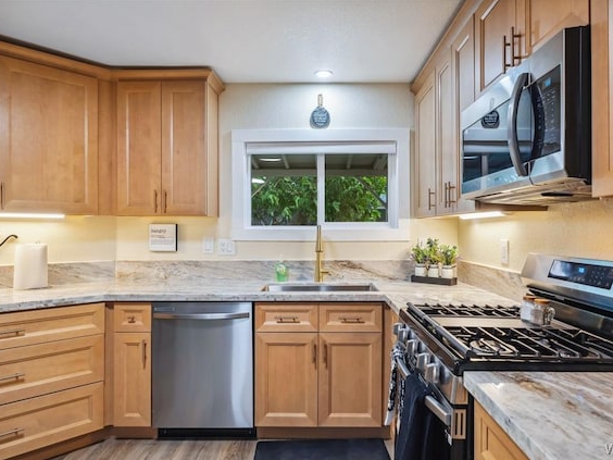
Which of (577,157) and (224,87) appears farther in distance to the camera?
(224,87)

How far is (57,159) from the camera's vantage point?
7.85 feet

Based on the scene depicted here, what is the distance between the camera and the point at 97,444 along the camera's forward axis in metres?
2.25

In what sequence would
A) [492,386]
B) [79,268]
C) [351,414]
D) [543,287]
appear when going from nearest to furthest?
[492,386] < [543,287] < [351,414] < [79,268]

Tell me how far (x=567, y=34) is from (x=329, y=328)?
5.66 ft

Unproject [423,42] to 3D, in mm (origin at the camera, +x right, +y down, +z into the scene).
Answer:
(686, -1095, 2184)

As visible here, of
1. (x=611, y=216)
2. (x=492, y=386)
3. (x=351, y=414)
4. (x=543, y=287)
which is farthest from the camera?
(x=351, y=414)

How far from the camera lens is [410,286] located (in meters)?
2.46

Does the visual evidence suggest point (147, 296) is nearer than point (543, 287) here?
No

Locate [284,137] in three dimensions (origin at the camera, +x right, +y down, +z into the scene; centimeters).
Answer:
(-16, -69, 283)

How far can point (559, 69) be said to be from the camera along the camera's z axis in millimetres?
1035

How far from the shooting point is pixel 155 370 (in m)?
2.24

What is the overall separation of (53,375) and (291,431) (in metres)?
1.35

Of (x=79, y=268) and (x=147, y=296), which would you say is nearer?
(x=147, y=296)

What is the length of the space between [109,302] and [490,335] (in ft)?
6.72

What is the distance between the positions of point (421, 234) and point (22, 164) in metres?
2.63

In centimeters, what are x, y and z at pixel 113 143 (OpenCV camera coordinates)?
(-130, -59, 259)

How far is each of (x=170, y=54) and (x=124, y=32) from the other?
297 millimetres

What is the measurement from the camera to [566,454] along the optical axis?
611 millimetres

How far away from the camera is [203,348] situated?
223 cm

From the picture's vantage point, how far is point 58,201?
239 centimetres

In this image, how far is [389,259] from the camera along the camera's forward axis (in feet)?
9.19

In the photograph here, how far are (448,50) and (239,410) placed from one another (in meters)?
2.35
